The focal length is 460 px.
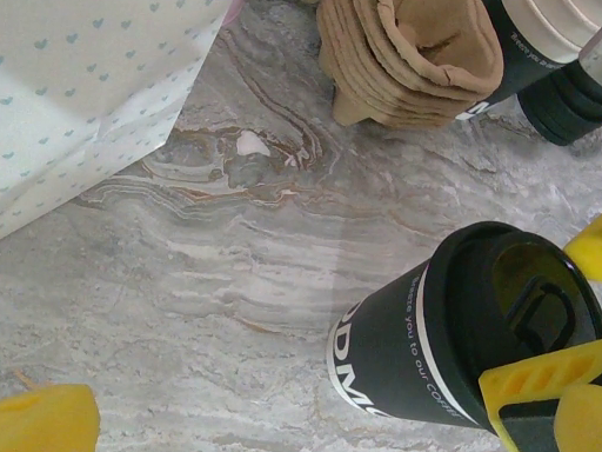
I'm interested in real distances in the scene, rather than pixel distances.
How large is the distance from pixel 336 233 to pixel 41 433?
228mm

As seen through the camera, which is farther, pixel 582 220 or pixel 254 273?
pixel 582 220

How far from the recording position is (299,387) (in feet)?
0.806

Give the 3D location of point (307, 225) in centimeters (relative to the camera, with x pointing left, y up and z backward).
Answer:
(-0.4, 0.0, -28.6)

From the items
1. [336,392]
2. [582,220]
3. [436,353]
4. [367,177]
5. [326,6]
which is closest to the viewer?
[436,353]

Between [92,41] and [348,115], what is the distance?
20.4 cm

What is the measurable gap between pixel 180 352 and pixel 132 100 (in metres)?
0.119

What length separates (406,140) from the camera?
1.167 ft

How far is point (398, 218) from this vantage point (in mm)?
322

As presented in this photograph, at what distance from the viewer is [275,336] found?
251 millimetres

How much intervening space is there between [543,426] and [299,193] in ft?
0.674

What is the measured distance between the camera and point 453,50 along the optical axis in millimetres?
309

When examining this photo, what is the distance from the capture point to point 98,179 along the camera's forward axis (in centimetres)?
23.2

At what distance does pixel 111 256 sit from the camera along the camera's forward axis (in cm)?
22.8

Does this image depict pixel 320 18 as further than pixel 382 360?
Yes

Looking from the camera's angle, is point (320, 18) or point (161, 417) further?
point (320, 18)

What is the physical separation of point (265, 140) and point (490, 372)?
197mm

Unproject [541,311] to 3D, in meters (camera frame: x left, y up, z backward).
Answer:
(-0.095, -0.034, -0.176)

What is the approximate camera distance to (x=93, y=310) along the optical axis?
21.5cm

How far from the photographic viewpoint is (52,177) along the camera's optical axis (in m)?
0.194

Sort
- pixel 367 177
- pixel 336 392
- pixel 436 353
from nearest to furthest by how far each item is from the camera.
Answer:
pixel 436 353 → pixel 336 392 → pixel 367 177

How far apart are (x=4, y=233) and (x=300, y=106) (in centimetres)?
19.2

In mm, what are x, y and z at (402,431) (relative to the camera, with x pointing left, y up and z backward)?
(-60, -120, -264)
